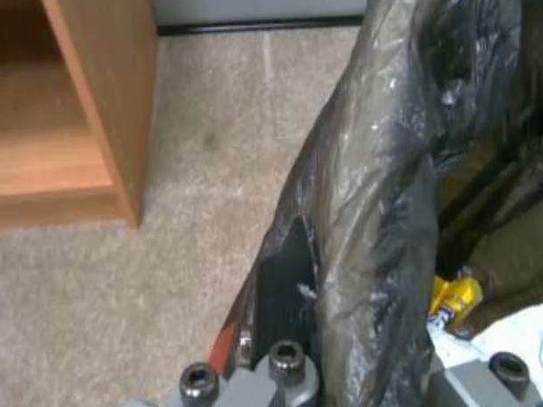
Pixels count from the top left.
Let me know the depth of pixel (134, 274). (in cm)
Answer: 54.6 cm
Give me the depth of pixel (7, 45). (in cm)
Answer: 66.7 cm
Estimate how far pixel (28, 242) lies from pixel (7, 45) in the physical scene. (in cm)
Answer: 25.2 cm
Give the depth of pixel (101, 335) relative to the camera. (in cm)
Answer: 50.7 cm
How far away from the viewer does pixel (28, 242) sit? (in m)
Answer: 0.573 m
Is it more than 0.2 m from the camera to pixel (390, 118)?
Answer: No
